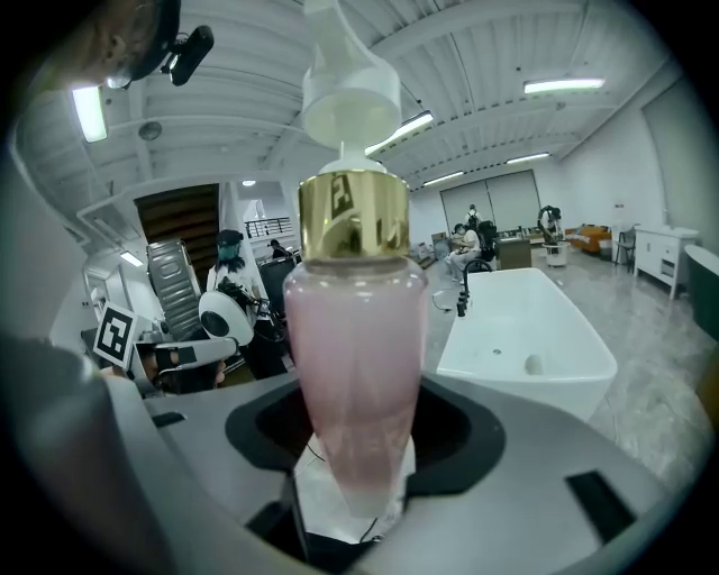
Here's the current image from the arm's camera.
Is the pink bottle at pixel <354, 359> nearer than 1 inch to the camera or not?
No.
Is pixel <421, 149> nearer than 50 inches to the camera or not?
No.
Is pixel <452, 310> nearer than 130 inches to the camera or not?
Yes.
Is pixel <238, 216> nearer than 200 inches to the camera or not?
Yes.
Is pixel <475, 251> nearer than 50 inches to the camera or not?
No.
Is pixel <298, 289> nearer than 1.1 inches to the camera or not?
No.
